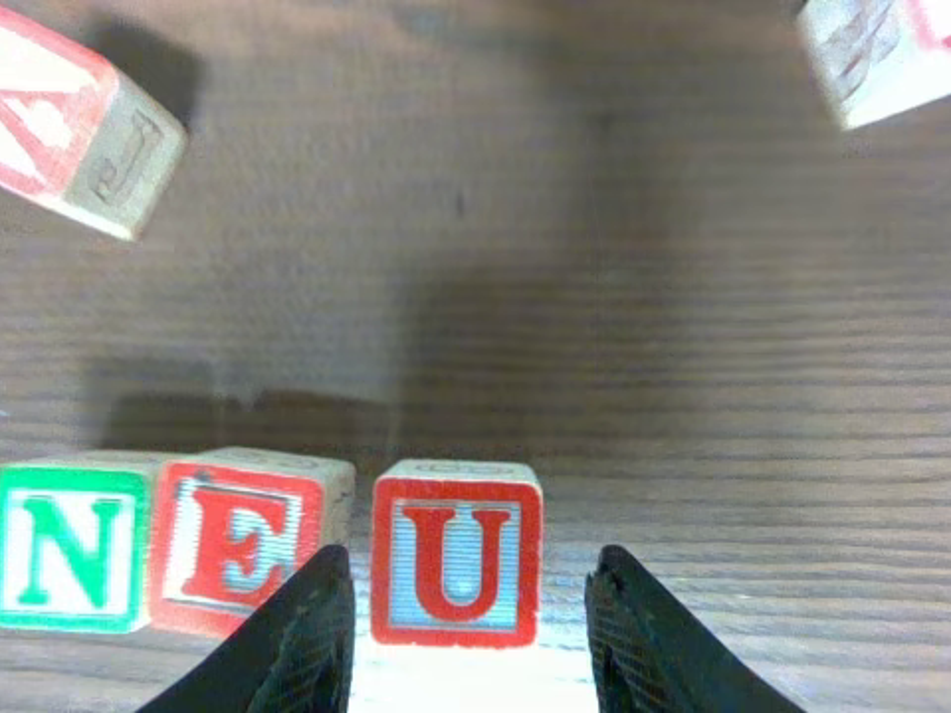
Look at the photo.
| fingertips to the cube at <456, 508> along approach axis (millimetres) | 19 |
